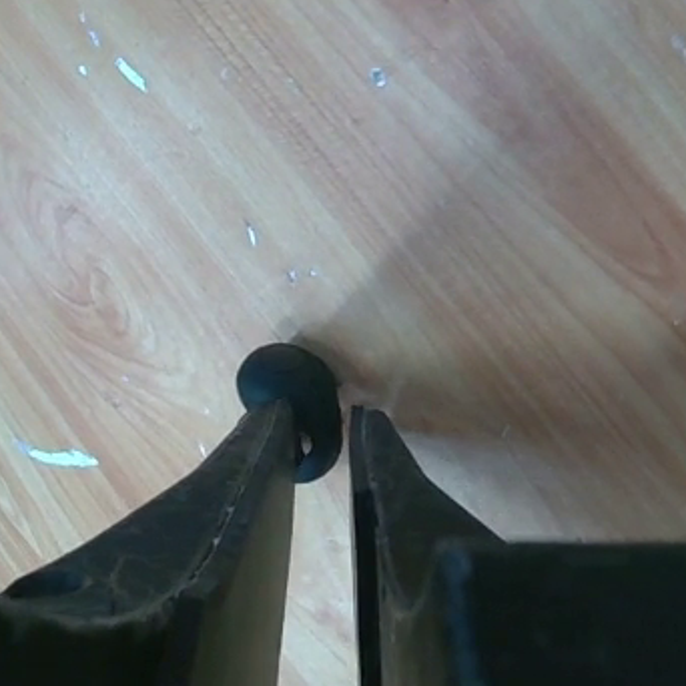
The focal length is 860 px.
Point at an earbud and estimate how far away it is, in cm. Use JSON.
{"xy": [285, 402], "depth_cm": 15.1}
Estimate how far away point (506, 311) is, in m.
0.134
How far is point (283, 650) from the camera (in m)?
0.195
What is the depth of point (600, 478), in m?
0.135
